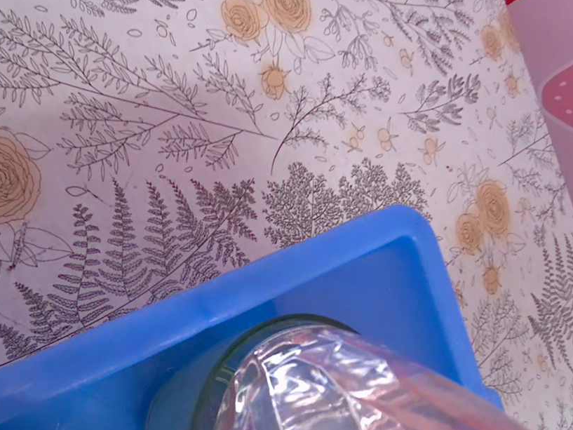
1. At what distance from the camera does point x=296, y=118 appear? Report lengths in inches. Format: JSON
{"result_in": 12.3}
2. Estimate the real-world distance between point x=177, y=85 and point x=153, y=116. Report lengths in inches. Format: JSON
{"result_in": 0.9}
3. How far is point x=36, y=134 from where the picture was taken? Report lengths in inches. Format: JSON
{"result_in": 8.3}
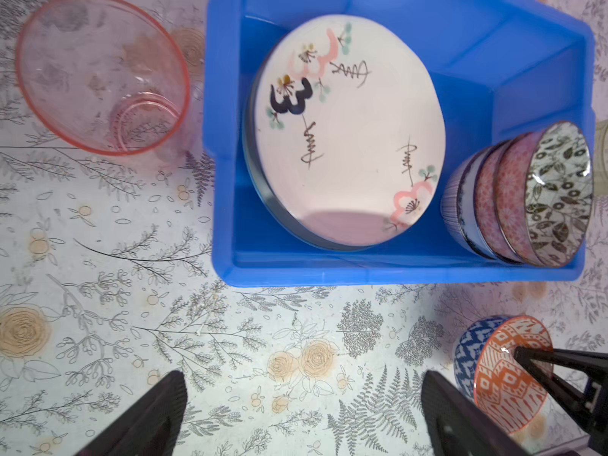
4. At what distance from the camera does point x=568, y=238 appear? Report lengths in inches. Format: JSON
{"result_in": 9.7}
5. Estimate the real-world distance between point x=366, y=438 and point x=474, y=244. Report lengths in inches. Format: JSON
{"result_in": 9.5}
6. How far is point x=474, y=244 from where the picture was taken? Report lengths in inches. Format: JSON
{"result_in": 10.2}
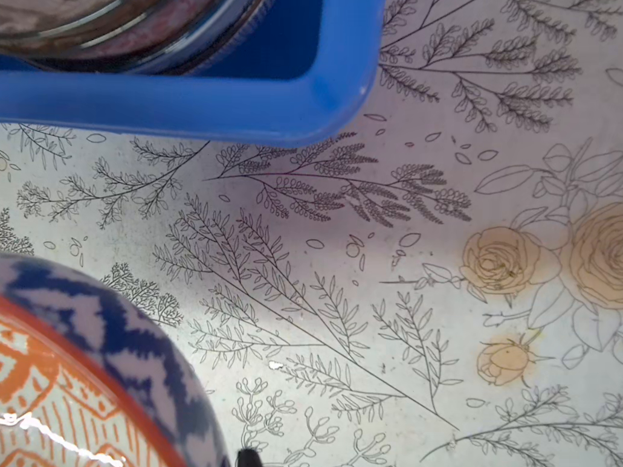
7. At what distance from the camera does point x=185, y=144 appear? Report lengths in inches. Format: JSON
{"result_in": 7.6}
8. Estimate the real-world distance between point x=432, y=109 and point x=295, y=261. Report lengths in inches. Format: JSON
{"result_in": 3.3}
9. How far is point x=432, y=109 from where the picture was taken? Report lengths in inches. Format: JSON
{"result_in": 7.2}
